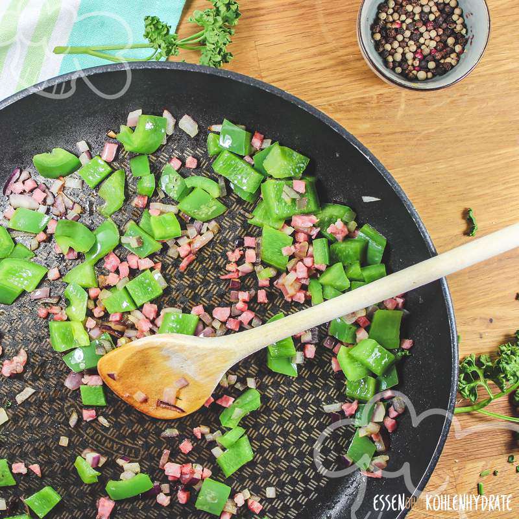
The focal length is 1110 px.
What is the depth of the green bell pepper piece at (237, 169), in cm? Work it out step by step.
Opposite edges: (216, 156), (259, 187)
True span: about 2.7 cm
Apparent span = sqrt((259 - 216)^2 + (187 - 156)^2) = 53 px
Distance from the camera = focal length * true span / apparent span = 1110 * 2.7 / 53 = 56.5 cm
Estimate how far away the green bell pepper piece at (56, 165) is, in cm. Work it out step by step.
Opposite edges: (36, 170), (77, 156)
True span: about 2.2 cm
Apparent span = sqrt((77 - 36)^2 + (170 - 156)^2) = 43 px
Distance from the camera = focal length * true span / apparent span = 1110 * 2.2 / 43 = 56.8 cm
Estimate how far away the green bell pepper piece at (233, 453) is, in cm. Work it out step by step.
Opposite edges: (219, 468), (251, 445)
True span: about 2.0 cm
Apparent span = sqrt((251 - 219)^2 + (468 - 445)^2) = 39 px
Distance from the camera = focal length * true span / apparent span = 1110 * 2.0 / 39 = 56.9 cm
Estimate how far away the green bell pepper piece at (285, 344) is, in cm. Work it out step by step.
Opposite edges: (277, 314), (290, 358)
True span: about 2.3 cm
Apparent span = sqrt((290 - 277)^2 + (358 - 314)^2) = 46 px
Distance from the camera = focal length * true span / apparent span = 1110 * 2.3 / 46 = 55.5 cm
